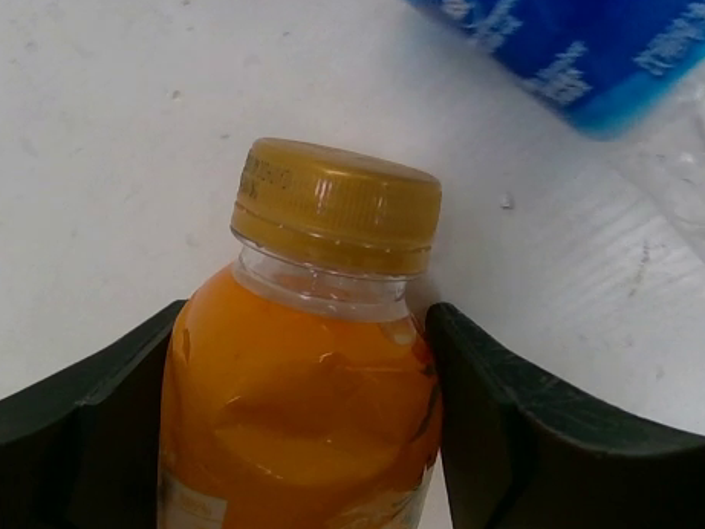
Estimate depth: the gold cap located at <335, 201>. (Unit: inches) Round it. 4
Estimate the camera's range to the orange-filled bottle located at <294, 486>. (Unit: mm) 101
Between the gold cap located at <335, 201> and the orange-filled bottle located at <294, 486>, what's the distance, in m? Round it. 0.05
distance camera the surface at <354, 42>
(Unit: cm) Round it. 13
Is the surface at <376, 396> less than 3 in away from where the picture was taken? no
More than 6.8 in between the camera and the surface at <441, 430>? no
